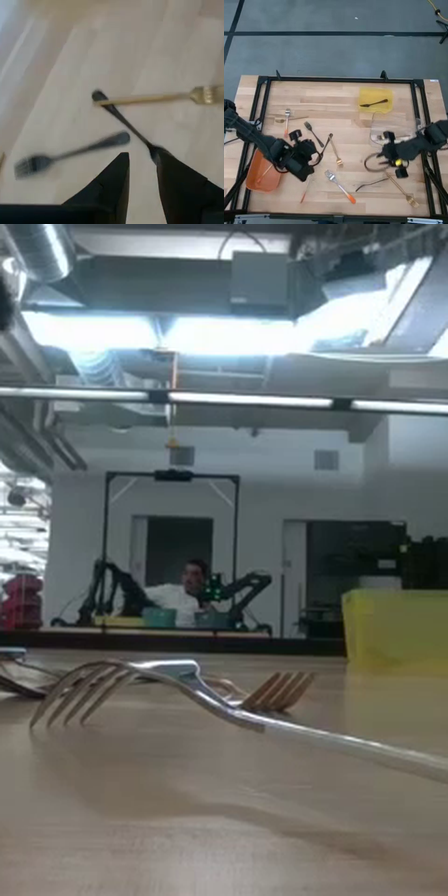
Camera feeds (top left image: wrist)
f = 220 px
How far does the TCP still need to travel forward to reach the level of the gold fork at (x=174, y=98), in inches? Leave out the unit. 7.5
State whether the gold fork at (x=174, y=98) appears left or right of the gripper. right
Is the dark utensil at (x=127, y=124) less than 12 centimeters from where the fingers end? No.
